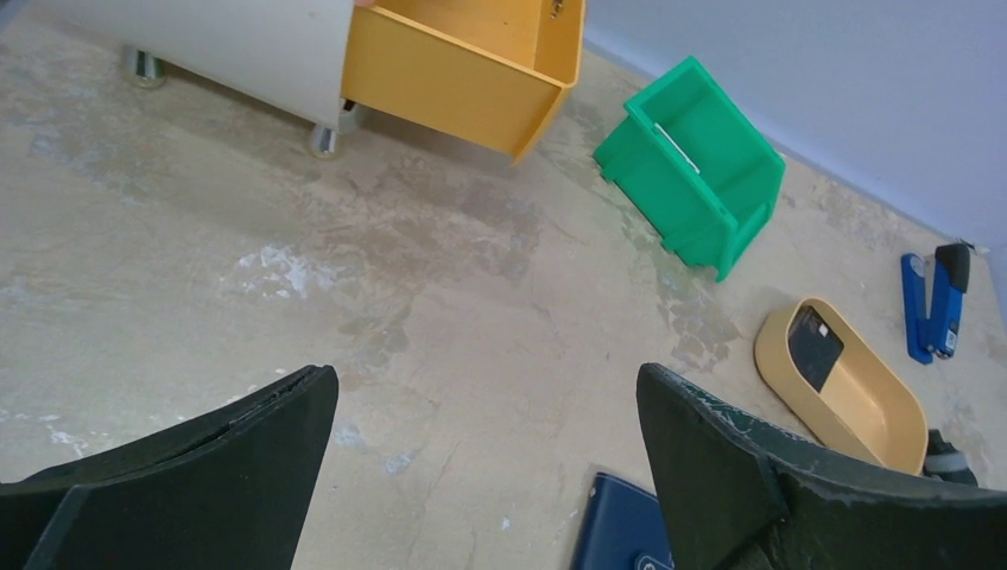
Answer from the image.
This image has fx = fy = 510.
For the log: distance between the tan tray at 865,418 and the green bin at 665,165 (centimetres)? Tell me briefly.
I get 34.5 centimetres.
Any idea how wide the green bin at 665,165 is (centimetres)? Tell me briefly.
About 13.2 centimetres.
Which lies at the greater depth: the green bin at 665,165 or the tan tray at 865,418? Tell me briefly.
I'd go with the tan tray.
